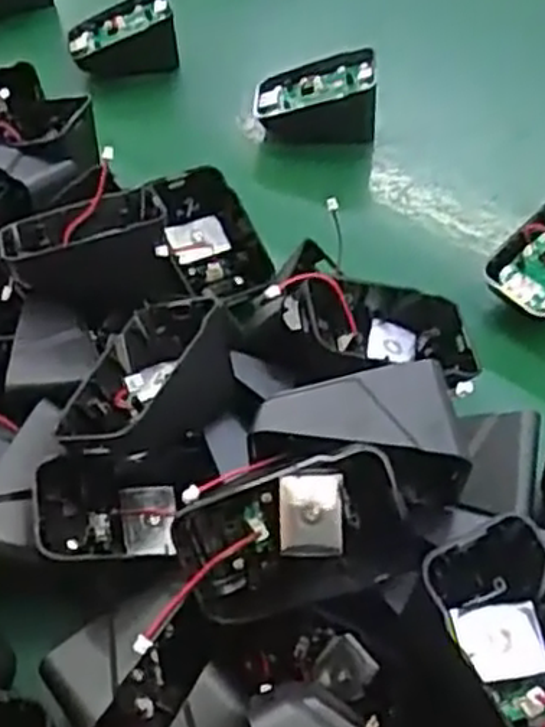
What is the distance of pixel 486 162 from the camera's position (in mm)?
847

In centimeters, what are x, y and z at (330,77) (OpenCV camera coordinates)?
(3.3, -16.2, 50.4)

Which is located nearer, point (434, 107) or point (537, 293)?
point (537, 293)

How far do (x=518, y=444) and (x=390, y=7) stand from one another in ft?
1.841

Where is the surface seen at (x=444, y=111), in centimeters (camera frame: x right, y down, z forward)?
(16.0, -23.5, 83.6)

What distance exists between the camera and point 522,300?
0.401 metres

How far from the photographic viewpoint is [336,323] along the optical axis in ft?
1.166

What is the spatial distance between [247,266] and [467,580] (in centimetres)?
20.2

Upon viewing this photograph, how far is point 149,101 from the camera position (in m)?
0.546

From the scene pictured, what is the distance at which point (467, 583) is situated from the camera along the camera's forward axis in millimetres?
255

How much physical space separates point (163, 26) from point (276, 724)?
0.440m

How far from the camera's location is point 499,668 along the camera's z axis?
0.814 feet

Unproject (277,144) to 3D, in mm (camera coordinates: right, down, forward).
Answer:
(3, -124, 507)

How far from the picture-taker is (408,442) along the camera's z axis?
27.1cm

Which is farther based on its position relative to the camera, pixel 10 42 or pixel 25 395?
pixel 10 42

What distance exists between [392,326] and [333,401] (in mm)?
94

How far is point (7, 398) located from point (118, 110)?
26.0 cm

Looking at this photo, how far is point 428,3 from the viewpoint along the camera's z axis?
762 mm

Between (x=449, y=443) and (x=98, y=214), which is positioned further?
(x=98, y=214)

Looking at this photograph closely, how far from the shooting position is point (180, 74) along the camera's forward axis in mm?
556

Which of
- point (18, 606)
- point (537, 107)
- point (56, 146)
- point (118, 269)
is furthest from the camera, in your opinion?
point (537, 107)

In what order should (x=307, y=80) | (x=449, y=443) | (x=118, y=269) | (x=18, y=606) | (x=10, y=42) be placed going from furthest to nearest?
(x=10, y=42), (x=307, y=80), (x=118, y=269), (x=18, y=606), (x=449, y=443)

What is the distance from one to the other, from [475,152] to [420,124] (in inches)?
2.27
